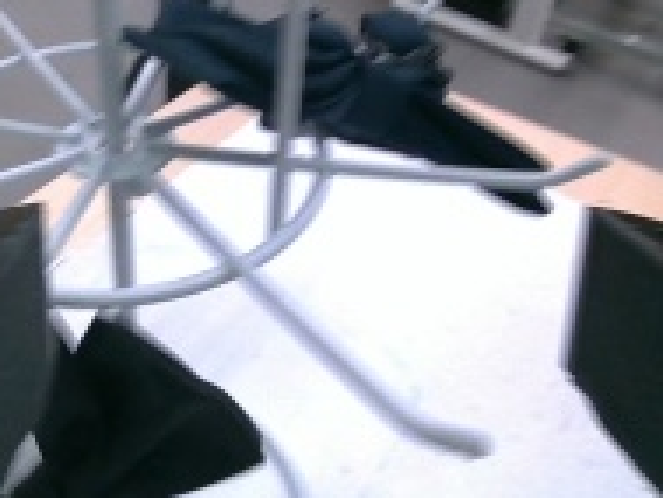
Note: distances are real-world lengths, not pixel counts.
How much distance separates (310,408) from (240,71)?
0.786 feet

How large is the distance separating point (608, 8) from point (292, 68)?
2387 millimetres

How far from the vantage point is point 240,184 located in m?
0.489

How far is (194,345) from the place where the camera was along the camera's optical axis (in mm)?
390

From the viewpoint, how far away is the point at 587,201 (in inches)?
22.33

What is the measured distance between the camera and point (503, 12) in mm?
2102

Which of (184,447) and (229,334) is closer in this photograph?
(184,447)

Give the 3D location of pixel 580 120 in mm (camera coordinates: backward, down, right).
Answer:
(-1884, -307, 583)

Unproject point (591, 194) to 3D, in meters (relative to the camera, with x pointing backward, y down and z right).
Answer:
(-0.573, -0.040, 0.184)

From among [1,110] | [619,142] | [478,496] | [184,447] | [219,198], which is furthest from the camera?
[619,142]

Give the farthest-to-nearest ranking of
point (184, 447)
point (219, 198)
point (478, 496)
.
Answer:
point (219, 198)
point (478, 496)
point (184, 447)

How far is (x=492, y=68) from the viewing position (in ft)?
6.637

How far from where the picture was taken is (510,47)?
6.776ft

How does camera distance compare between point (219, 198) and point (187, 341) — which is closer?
point (187, 341)

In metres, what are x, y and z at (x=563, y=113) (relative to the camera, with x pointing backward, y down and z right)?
(-1.892, -0.326, 0.546)

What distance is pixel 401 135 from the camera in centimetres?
19.2

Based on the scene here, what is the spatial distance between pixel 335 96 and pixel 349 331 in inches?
9.80

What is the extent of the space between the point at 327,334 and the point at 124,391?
23.8 cm

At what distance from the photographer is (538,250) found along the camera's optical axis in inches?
19.18

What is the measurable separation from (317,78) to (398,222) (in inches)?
12.48

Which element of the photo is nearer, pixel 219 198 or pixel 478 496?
pixel 478 496

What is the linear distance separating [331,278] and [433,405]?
94 mm

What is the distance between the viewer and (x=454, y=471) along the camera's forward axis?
363mm
